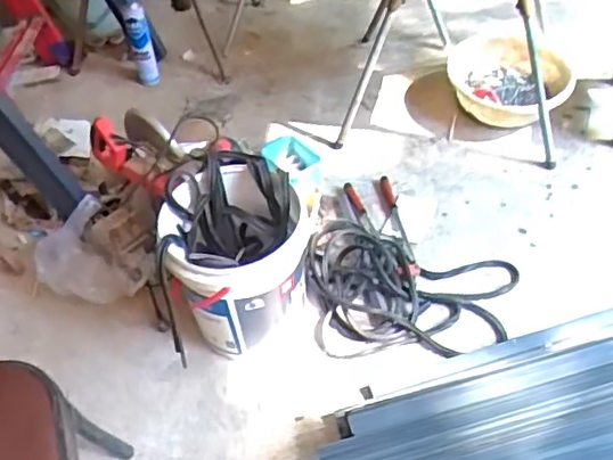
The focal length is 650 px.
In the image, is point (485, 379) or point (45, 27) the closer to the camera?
point (485, 379)

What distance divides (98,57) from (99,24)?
13.9cm

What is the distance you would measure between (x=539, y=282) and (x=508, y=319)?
14.5 cm

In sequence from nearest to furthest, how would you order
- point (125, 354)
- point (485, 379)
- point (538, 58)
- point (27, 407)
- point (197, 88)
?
1. point (27, 407)
2. point (485, 379)
3. point (125, 354)
4. point (538, 58)
5. point (197, 88)

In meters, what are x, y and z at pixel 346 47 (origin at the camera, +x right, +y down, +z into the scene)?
(0.158, -0.715, 2.535)

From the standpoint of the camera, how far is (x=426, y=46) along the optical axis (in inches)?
95.42

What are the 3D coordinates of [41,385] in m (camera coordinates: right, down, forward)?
(-0.425, 0.249, 1.039)

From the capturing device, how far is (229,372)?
1542 millimetres

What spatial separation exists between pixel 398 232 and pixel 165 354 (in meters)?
0.69

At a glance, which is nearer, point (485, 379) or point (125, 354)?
point (485, 379)

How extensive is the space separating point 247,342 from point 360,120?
2.920ft

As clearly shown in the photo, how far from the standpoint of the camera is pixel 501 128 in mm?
2061

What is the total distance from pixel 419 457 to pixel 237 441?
1.329ft

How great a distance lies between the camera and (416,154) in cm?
204.8

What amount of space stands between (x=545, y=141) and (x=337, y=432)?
1170mm

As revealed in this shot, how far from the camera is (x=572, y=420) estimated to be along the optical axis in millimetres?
1328

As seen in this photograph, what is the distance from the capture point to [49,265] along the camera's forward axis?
1.57 meters

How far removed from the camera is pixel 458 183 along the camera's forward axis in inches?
76.08

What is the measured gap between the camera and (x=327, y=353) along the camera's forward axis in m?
1.55

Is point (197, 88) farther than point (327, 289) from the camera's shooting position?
Yes

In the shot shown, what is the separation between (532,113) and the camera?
2.06 m

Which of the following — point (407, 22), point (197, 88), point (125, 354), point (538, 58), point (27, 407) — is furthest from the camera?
point (407, 22)

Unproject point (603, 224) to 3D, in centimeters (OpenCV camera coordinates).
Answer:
(83.7, -1.4, 182.6)
